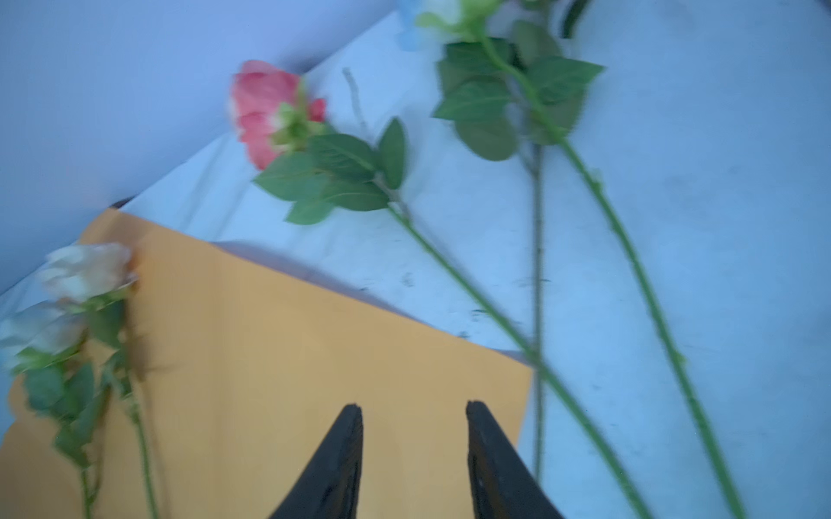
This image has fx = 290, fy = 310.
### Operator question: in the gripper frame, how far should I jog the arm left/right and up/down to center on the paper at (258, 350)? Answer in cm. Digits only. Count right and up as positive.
[-13.1, -10.1]

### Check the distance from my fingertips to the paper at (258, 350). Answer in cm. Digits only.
21.2

